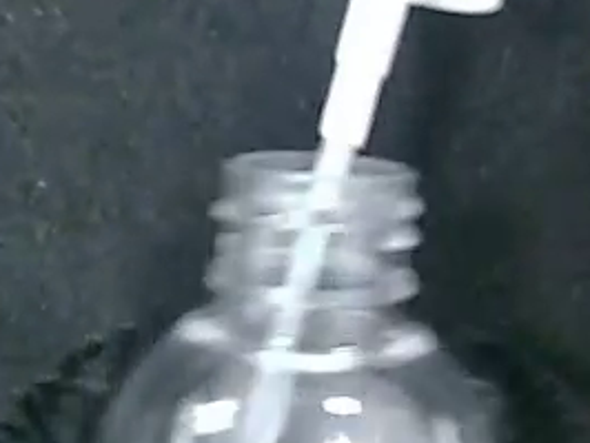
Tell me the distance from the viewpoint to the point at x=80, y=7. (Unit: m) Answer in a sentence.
From the viewpoint of this photo, the point at x=80, y=7 is 0.120 m away.

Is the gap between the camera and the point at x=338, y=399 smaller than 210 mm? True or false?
True.

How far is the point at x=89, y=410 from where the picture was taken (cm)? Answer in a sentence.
The camera is separated from the point at x=89, y=410 by 11.3 cm.

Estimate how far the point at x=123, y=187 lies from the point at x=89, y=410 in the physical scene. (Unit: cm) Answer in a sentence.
The straight-line distance between the point at x=89, y=410 and the point at x=123, y=187 is 2.8 cm.

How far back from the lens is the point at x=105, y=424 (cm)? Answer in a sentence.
Looking through the camera, the point at x=105, y=424 is about 11.2 cm away.

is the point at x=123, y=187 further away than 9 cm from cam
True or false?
True.

